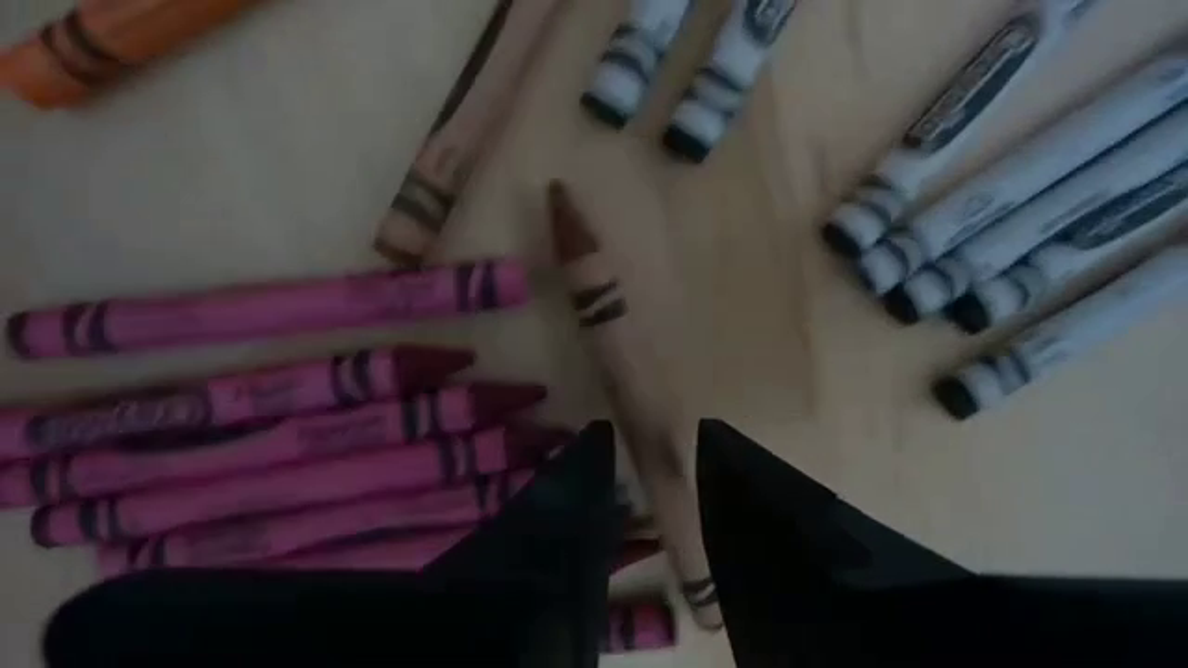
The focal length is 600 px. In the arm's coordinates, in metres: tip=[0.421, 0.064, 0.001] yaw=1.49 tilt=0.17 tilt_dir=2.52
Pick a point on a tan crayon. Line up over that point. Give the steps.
Tan crayon: pixel (622, 362)
Spot straight below the gripper: (652, 427)
Offset right in the picture ~ -0.006 m
Offset up in the picture ~ 0.014 m
Picture right, in the arm's axes = (cos(yaw), sin(yaw)) = (cos(1.49), sin(1.49)) = (0.081, 0.997)
Picture up, in the arm's axes = (-sin(yaw), cos(yaw)) = (-0.997, 0.081)
Move = offset right * picture right + offset up * picture up = -0.006 * (0.081, 0.997) + 0.014 * (-0.997, 0.081) = (-0.014, -0.005) m
Goal = tip + move = (0.421, 0.064) + (-0.014, -0.005) = (0.407, 0.059) m
Length of the move = sqrt((-0.014)**2 + (-0.005)**2) = 0.015 m
Already lined up (within 0.02 m)? 0.015 < 0.02, so yes
